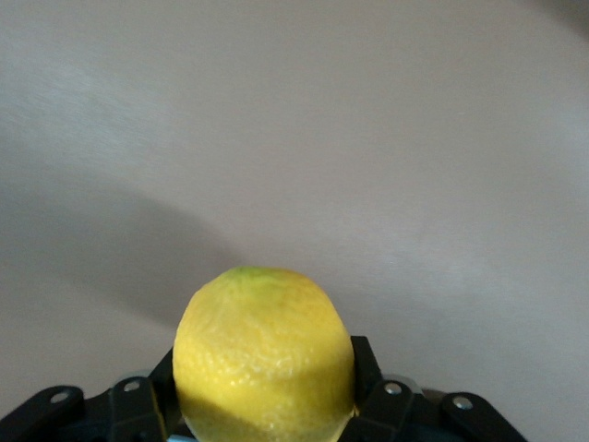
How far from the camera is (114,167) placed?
0.23 meters

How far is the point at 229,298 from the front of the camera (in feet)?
0.39

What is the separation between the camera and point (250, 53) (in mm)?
234

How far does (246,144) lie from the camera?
0.777 ft

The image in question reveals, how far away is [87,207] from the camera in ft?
0.73

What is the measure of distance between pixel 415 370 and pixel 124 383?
0.22m

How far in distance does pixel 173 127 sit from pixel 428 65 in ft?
0.60

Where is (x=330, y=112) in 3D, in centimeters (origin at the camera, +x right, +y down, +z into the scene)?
(2.5, -7.4, 24.4)

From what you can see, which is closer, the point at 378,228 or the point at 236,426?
the point at 236,426

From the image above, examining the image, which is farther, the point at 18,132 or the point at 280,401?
the point at 18,132

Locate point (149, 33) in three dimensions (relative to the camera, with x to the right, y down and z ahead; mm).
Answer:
(-91, -117, 224)

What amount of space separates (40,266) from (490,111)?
32.5 cm

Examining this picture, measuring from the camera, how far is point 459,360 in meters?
0.27

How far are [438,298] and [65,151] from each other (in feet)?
0.89

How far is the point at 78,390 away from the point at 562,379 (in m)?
0.34

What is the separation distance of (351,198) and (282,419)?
165 millimetres

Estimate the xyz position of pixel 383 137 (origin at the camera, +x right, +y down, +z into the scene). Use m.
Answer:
(0.062, -0.058, 0.251)

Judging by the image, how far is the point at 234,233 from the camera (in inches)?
9.40

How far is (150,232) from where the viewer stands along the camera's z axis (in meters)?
0.23

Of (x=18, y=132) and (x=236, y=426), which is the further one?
(x=18, y=132)

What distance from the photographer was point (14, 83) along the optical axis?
0.703 ft
